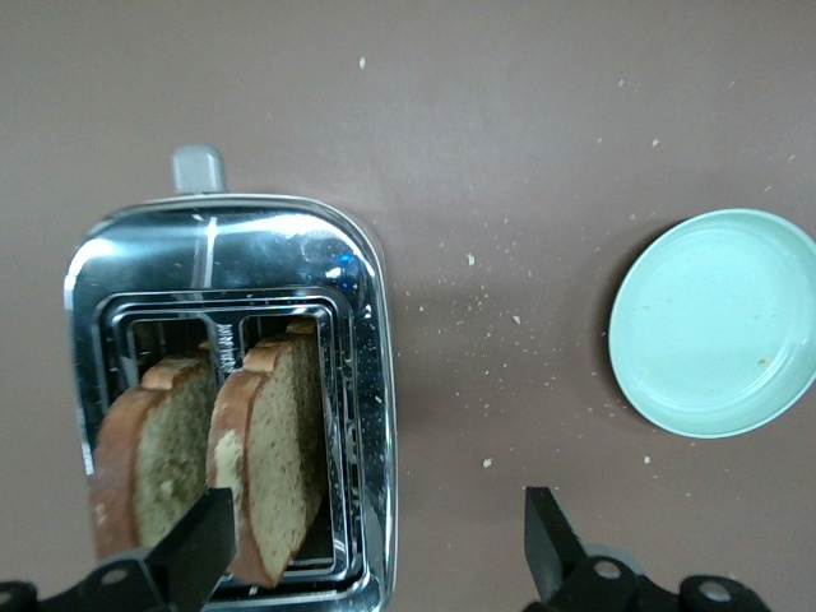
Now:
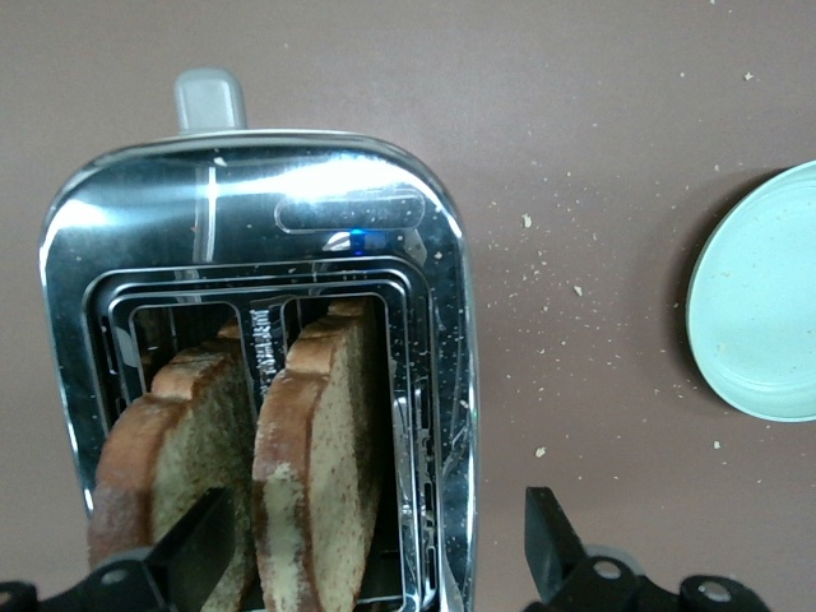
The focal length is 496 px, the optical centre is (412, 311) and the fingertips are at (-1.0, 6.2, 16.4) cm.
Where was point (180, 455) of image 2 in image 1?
[159, 429]
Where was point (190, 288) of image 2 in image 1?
[175, 307]
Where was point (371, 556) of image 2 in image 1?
[314, 529]
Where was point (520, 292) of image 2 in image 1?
[466, 320]
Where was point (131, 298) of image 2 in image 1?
[131, 314]
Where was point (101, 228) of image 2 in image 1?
[111, 263]
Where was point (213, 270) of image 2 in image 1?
[192, 295]
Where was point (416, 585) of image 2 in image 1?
[344, 549]
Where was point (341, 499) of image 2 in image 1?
[280, 469]
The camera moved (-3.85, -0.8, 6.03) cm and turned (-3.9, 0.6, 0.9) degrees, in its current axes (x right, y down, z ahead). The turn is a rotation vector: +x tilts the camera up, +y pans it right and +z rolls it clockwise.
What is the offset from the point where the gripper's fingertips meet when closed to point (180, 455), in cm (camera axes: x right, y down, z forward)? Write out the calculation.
Same point in image 1: (159, 429)
Lens distortion: small
With the camera's turn undone = (159, 429) rotated by (3.9, -0.6, -0.9) degrees = (158, 398)
Parallax in y = 398 - 455 = -57 px
Pixels from centre = 398 - 311 = 87 px
Depth = (focal length × move down - pixels from centre × move ahead) / parallax = (496 × (-0.8) - 87 × 6.03) / (-57) = (-396.8 - 524.61) / (-57) = -921.41 / (-57) = 16.2 cm
Right of the camera = (x - centre x) × depth / focal length = (180 - 412) × 16.2 / 496 = -7.6 cm
Down from the camera = (y - centre y) × depth / focal length = (455 - 311) × 16.2 / 496 = 4.7 cm
Offset = (right, down, depth) - fingertips = (-7.6, 4.7, 16.2) - (-1.0, 6.2, 16.4) = (-6.6, -1.5, -0.2) cm
If I closed now, would that point be between the fingertips? no
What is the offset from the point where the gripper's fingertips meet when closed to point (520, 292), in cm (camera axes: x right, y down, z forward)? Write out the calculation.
Same point in image 1: (466, 320)
Lens distortion: small
With the camera's turn undone = (466, 320) rotated by (3.9, -0.6, -0.9) degrees = (461, 285)
Parallax in x = 461 - 520 = -59 px
Pixels from centre = 461 - 412 = 49 px
Depth = (focal length × move right - pixels from centre × move ahead) / parallax = (496 × (-3.85) - 49 × 6.03) / (-59) = (-1909.6 - 295.47) / (-59) = -2205.07 / (-59) = 37.4 cm
Right of the camera = (x - centre x) × depth / focal length = (520 - 412) × 37.4 / 496 = 8.1 cm
Down from the camera = (y - centre y) × depth / focal length = (292 - 311) × 37.4 / 496 = -1.4 cm
Offset = (right, down, depth) - fingertips = (8.1, -1.4, 37.4) - (-1.0, 6.2, 16.4) = (9.1, -7.6, 21.0) cm
If I closed now, would that point be between the fingertips? no
